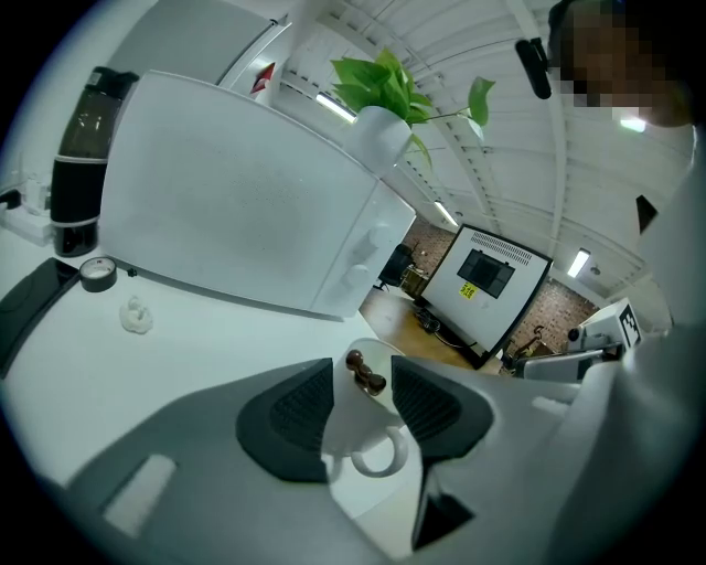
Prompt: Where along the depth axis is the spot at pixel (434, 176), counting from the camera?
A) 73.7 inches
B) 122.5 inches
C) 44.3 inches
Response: B) 122.5 inches

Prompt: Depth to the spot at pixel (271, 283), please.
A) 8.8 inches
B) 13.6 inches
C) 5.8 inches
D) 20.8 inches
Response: A) 8.8 inches

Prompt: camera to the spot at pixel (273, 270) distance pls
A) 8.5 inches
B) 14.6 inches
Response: A) 8.5 inches

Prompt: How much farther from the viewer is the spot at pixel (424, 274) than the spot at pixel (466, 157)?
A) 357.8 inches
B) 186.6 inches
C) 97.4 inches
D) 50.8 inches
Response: C) 97.4 inches

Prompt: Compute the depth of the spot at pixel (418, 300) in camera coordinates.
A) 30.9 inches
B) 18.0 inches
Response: A) 30.9 inches

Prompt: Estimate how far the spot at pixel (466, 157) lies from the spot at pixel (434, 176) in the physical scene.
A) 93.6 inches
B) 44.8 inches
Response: B) 44.8 inches

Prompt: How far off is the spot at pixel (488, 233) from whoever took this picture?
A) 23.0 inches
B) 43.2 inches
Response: A) 23.0 inches

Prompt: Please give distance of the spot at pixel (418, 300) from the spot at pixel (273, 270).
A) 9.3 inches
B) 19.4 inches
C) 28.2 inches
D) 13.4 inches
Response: C) 28.2 inches

